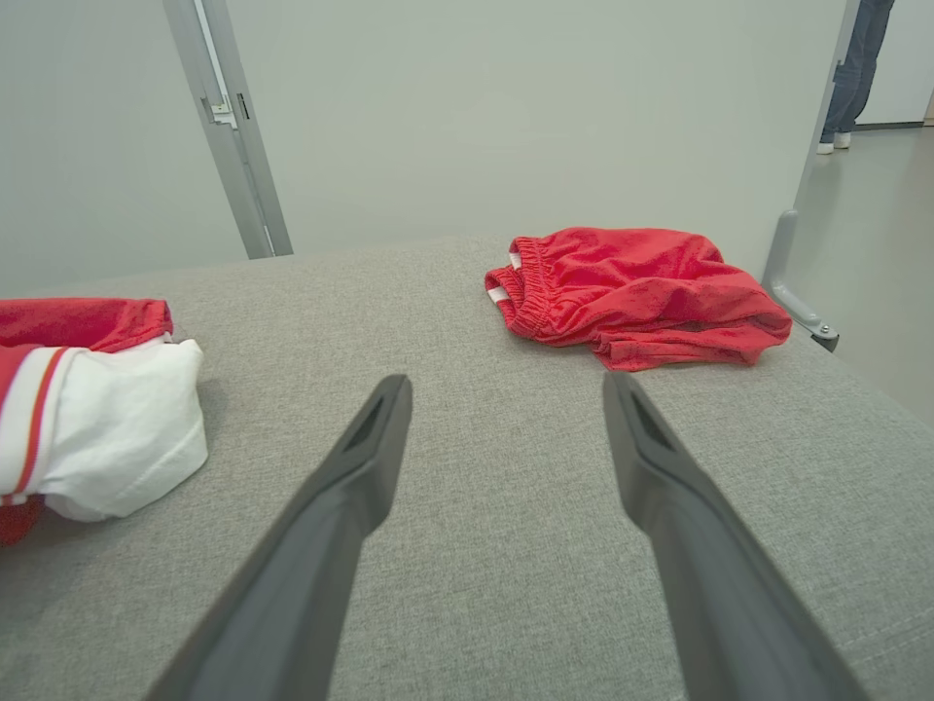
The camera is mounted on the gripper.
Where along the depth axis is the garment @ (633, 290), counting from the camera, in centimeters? 30.2 centimeters, roughly.
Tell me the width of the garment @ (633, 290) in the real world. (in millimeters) 193 millimeters wide.
